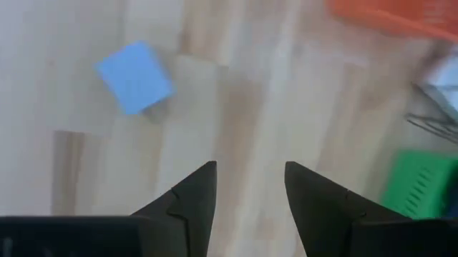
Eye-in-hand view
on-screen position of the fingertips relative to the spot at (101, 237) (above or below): above
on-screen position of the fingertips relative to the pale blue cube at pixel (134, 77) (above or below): below
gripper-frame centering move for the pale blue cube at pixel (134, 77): left 79 mm, then up 33 mm
